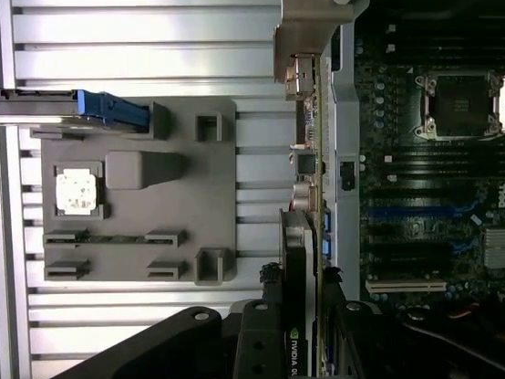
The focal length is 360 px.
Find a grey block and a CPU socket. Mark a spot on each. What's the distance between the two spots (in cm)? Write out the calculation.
Grey block: at (130, 169), depth ≈ 26.4 cm
CPU socket: at (460, 99), depth ≈ 39.1 cm
Difference across the image ≈ 31.8 cm
Depth difference = 39.1 - 26.4 = 12.7 cm
Total distance = sqrt(difference across the image^2 + depth difference^2) = sqrt(31.8^2 + 12.7^2) = 34.2 cm
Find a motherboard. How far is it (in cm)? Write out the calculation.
Position in the image: (467, 140)
Opposite edges: (463, 22), (465, 299)
Span in pixels = sqrt((465 - 463)^2 + (299 - 22)^2) = 277 px
Physical span ≈ 30.7 cm
Distance from the camera = focal length * physical span / span in pixels = 360 * 30.7 / 277 = 39.9 cm
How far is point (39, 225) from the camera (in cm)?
41.5
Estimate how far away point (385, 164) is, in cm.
39.2
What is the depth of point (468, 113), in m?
0.392
